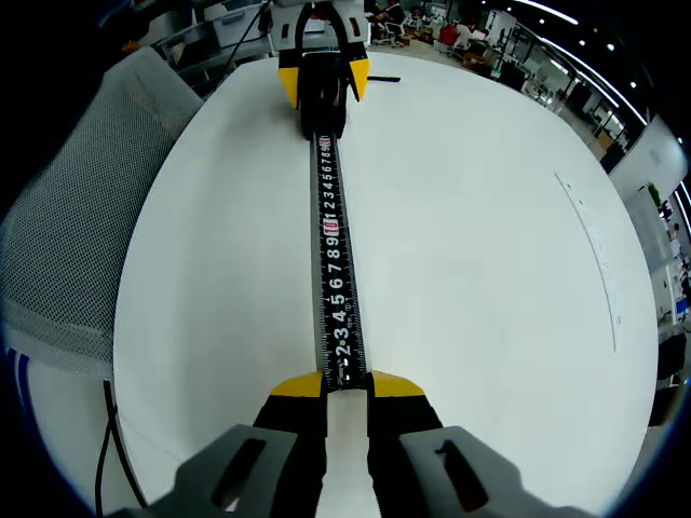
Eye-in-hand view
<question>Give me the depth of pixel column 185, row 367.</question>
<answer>Pixel column 185, row 367 sits about 117mm away.</answer>
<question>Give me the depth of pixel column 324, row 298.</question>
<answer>Pixel column 324, row 298 sits about 133mm away.</answer>
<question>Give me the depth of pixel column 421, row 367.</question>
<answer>Pixel column 421, row 367 sits about 129mm away.</answer>
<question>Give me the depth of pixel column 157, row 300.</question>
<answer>Pixel column 157, row 300 sits about 133mm away.</answer>
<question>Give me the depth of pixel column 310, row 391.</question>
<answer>Pixel column 310, row 391 sits about 83mm away.</answer>
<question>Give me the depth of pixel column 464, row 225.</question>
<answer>Pixel column 464, row 225 sits about 172mm away.</answer>
